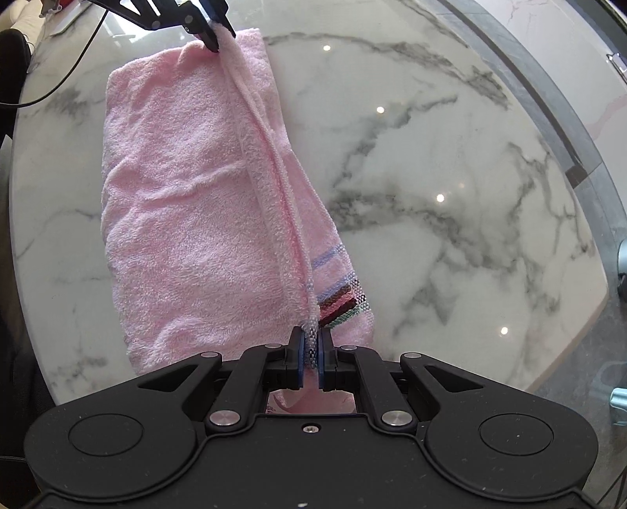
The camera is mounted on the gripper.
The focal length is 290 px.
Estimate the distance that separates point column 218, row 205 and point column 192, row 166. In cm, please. 3.0 centimeters
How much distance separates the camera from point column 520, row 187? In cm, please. 19.0 centimeters
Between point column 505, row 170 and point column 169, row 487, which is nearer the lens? point column 169, row 487
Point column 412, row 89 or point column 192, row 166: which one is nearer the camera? point column 192, row 166
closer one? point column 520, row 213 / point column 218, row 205 point column 218, row 205
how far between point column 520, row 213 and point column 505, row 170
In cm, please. 3.7 centimeters
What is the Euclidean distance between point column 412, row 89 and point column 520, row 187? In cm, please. 12.2 centimeters
